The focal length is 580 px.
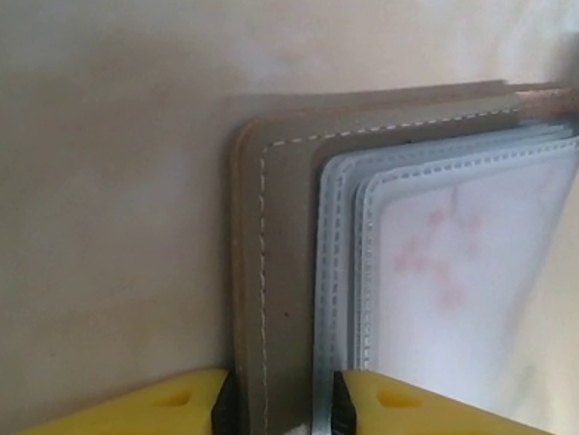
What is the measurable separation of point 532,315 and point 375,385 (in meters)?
0.049

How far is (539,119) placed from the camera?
11.0cm

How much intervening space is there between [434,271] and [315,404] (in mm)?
30

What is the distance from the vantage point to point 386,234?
0.092m

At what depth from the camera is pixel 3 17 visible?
0.197 ft

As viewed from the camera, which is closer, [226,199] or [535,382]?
[226,199]

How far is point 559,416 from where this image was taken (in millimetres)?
131

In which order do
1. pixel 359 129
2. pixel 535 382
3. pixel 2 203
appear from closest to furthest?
pixel 2 203 < pixel 359 129 < pixel 535 382

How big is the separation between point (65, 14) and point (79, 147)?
0.051ft

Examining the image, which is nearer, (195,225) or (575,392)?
(195,225)

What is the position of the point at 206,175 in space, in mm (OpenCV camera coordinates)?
(-11, -6, 80)

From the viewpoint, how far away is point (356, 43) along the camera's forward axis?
0.086 metres

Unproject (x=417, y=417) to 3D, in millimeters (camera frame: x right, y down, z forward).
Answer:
(16, 25, 74)

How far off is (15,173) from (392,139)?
0.054 m

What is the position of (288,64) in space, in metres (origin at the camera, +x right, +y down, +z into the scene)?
(0.000, -0.021, 0.081)

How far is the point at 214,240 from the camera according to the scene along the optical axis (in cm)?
8.4

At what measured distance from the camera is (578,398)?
12.6 centimetres

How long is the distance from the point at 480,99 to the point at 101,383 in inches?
3.07

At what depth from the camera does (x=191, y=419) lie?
73 millimetres

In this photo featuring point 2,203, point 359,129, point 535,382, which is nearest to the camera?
point 2,203

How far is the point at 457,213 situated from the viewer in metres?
0.098

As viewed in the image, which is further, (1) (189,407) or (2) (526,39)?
(2) (526,39)
